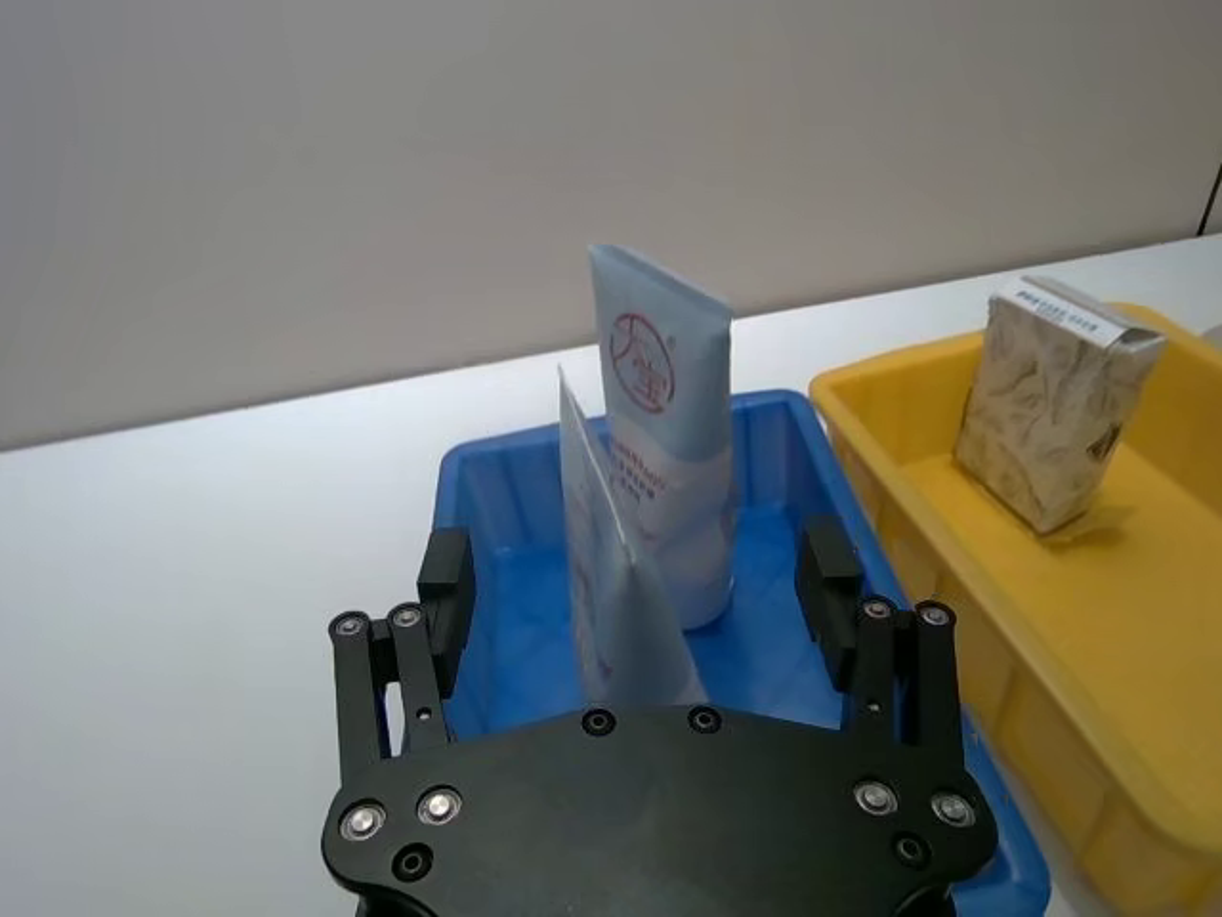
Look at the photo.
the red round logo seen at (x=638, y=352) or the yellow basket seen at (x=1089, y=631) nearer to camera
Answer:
The red round logo
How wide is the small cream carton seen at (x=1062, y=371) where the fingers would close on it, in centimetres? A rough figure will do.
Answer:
About 7 cm
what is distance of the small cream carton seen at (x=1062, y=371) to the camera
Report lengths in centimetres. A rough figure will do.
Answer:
About 32 cm
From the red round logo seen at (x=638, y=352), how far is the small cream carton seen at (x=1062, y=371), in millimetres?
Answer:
About 187 mm
